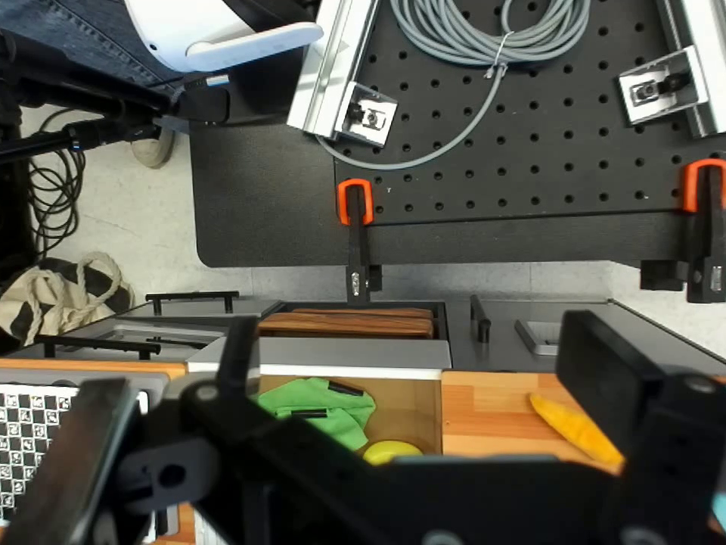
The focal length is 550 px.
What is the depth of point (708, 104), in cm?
40.4
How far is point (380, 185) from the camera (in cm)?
48.9
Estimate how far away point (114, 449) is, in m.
0.096
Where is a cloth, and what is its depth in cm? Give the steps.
Pixel: (305, 394)
Endpoints: (280, 387), (366, 424)
Size in pixels = sqrt((366 - 280)^2 + (424 - 387)^2) = 94 px
Actual size: about 13.3 cm
Distance = focal length * actual size / size in pixels = 550 * 13.3 / 94 = 77.8 cm
